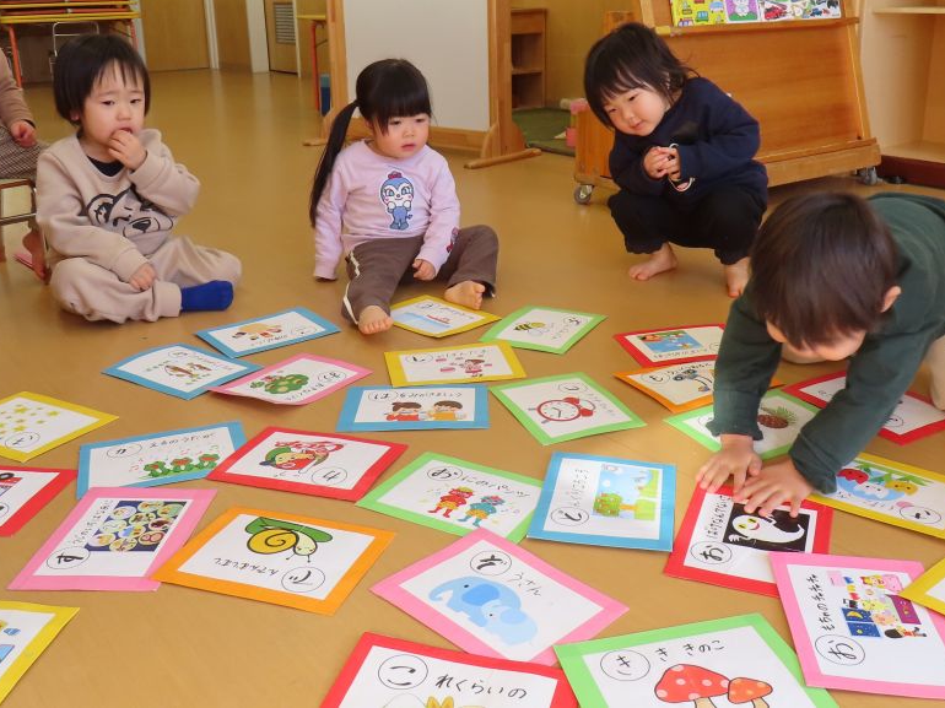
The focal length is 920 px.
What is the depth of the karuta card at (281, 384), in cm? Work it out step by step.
Edges: (211, 392), (369, 372)
Real size ≈ 29.5 cm
Size in the image = √((369 − 211)² + (392 − 372)²) = 159 px
Distance from the camera = focal length × real size ÷ size in the image = 920 × 29.5 ÷ 159 = 170.7 cm
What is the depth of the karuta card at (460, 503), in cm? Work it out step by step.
Edges: (374, 488), (529, 527)
Real size ≈ 22.6 cm
Size in the image = √((529 − 374)² + (527 − 488)²) = 160 px
Distance from the camera = focal length × real size ÷ size in the image = 920 × 22.6 ÷ 160 = 129.9 cm
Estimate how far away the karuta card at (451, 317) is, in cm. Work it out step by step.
Edges: (391, 311), (499, 319)
Real size ≈ 23.9 cm
Size in the image = √((499 − 391)² + (319 − 311)²) = 108 px
Distance from the camera = focal length × real size ÷ size in the image = 920 × 23.9 ÷ 108 = 203.6 cm
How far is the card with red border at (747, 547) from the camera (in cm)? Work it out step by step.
Edges: (679, 527), (827, 552)
Real size ≈ 19.2 cm
Size in the image = √((827 − 679)² + (552 − 527)²) = 150 px
Distance from the camera = focal length × real size ÷ size in the image = 920 × 19.2 ÷ 150 = 117.8 cm
